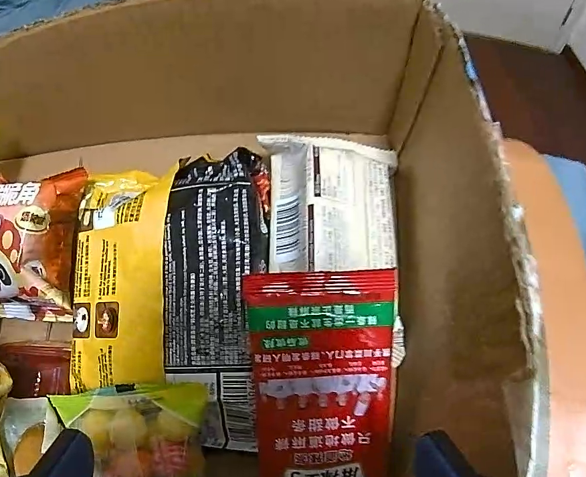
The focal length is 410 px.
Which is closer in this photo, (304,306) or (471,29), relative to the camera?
(304,306)

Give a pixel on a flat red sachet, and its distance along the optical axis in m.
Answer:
(322, 400), 0.159 m

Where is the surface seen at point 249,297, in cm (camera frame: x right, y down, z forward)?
(-1.7, 2.3, 16.2)

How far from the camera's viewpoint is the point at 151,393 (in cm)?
16.1

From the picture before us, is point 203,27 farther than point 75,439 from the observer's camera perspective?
Yes

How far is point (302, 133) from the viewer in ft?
0.802

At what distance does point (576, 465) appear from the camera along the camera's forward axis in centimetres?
14.8

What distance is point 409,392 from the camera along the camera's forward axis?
0.163 meters

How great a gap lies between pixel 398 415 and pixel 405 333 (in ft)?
0.121

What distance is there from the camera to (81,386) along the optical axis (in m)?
0.170

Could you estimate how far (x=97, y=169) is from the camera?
0.235 meters

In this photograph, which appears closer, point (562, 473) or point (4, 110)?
point (562, 473)

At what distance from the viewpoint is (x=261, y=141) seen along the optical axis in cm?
20.8

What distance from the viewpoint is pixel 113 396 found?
0.159 meters

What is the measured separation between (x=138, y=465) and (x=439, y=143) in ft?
0.608

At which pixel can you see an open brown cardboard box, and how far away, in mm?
[188, 65], 195 mm

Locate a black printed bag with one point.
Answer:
(215,266)

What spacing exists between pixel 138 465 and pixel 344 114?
209 mm

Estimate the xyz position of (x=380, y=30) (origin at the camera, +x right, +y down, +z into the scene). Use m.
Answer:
(0.043, -0.102, 0.179)

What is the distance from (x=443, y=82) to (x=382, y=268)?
0.086 m
